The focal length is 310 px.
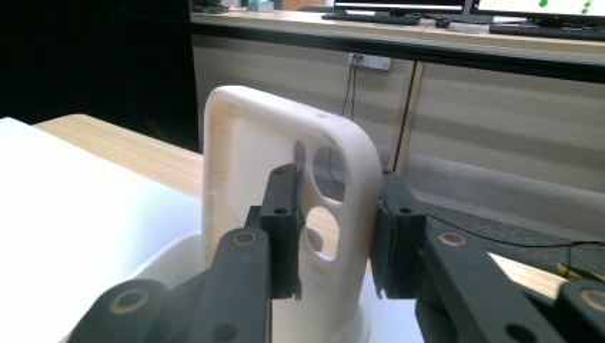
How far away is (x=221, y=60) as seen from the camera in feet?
5.21

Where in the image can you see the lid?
[244,159]

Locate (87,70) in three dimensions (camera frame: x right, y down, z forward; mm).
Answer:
(-925, -437, 1330)

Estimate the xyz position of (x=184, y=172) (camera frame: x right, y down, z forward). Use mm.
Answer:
(-155, 1, 411)

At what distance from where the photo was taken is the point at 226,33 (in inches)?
42.34

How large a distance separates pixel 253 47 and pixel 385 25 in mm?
611

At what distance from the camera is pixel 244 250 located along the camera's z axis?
0.07 metres

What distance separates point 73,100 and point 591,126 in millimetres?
1975

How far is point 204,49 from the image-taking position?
5.265 ft

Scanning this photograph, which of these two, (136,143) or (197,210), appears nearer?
(197,210)

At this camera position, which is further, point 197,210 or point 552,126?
point 552,126

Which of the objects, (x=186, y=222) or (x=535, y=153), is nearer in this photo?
(x=186, y=222)

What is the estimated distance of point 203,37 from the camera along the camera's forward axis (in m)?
1.57

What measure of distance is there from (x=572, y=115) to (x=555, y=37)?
0.27 meters

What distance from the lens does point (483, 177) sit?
4.308 feet

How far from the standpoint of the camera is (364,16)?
55.73 inches

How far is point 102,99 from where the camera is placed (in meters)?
1.41

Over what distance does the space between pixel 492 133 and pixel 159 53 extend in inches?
53.96
